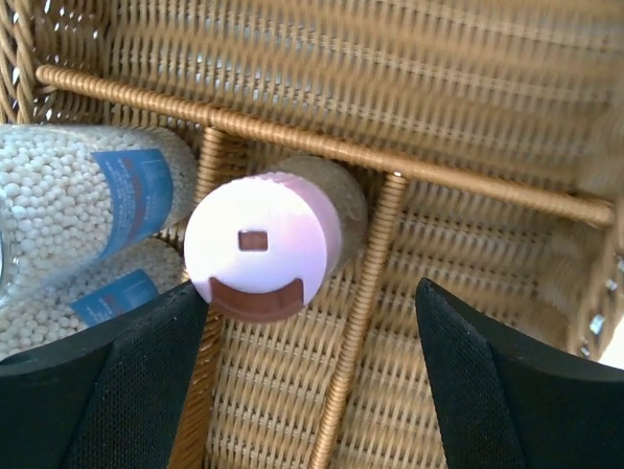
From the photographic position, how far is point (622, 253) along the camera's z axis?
0.157m

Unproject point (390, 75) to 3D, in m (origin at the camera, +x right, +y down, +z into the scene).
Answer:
(0.040, -0.081, 0.207)

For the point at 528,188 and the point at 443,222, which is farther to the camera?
the point at 443,222

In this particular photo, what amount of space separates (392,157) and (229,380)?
7.29 inches

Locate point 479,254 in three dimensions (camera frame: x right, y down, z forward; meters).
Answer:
(0.091, 0.011, 0.220)

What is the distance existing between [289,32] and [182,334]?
16.2 centimetres

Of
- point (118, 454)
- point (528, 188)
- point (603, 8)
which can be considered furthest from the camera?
point (603, 8)

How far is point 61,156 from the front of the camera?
141 millimetres

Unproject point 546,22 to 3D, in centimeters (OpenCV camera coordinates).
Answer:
(11.0, -10.0, 18.7)

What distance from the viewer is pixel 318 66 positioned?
0.212 metres

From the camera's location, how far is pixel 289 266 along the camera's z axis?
12.7cm

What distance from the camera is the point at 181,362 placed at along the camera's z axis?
0.407 ft

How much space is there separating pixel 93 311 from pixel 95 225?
0.149 feet

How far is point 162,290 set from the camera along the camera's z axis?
0.728 ft

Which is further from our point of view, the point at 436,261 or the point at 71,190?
the point at 436,261

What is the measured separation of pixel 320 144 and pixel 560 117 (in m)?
0.124

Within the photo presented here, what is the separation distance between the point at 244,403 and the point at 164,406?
0.566ft

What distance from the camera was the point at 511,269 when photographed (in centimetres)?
21.8

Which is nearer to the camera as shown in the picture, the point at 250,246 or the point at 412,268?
the point at 250,246

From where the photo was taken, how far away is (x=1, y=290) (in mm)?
118

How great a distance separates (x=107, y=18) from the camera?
8.82 inches

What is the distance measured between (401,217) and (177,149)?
126 mm

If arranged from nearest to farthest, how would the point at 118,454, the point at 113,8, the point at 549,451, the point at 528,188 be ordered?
the point at 549,451, the point at 118,454, the point at 528,188, the point at 113,8
